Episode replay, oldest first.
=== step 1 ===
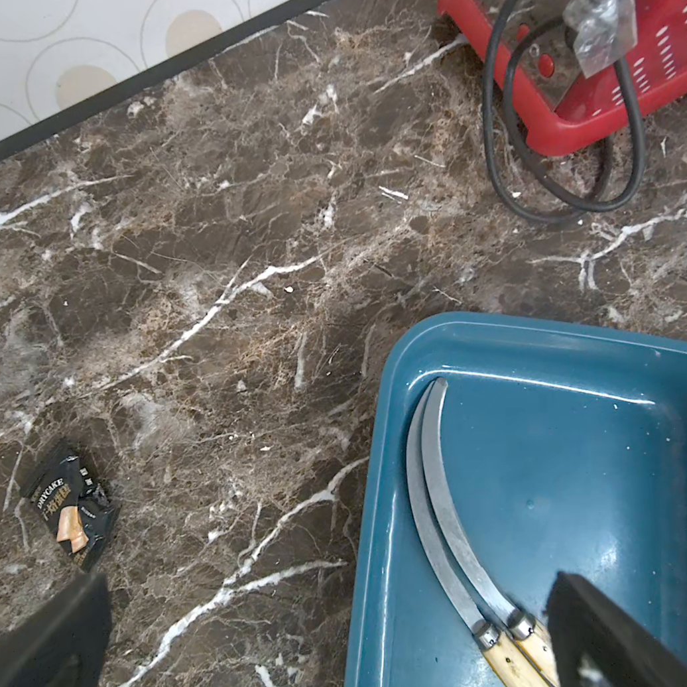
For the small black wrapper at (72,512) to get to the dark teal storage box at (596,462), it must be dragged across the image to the right.
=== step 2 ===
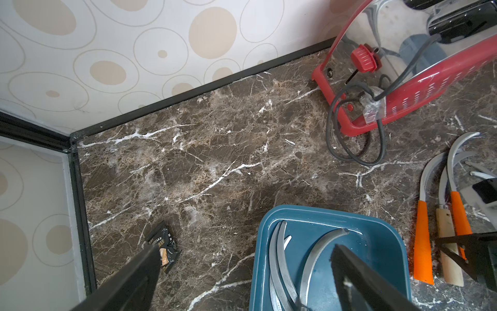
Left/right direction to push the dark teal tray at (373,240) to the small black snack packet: left.
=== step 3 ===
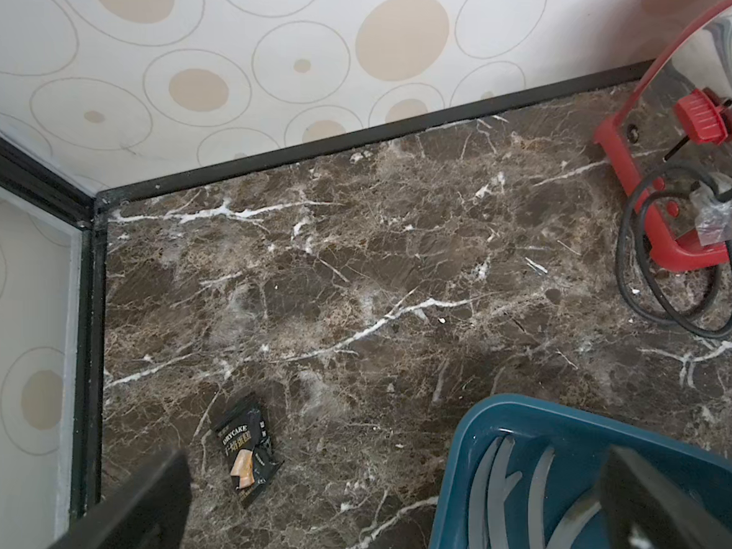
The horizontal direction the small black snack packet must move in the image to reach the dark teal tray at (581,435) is right.
